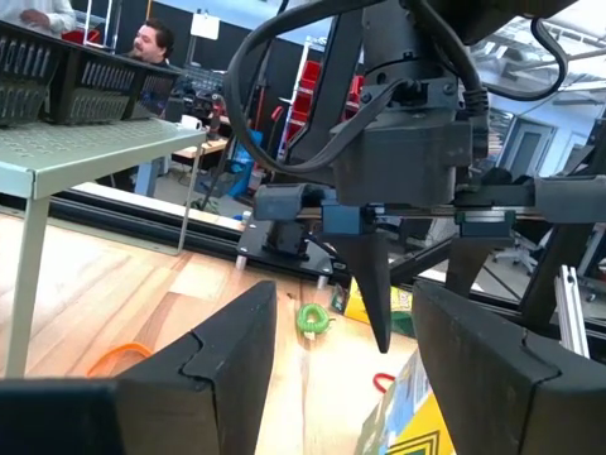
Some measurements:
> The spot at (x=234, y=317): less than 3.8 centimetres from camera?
no
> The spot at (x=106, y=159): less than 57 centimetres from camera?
yes
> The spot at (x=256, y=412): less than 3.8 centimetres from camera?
no
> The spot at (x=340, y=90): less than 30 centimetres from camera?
no
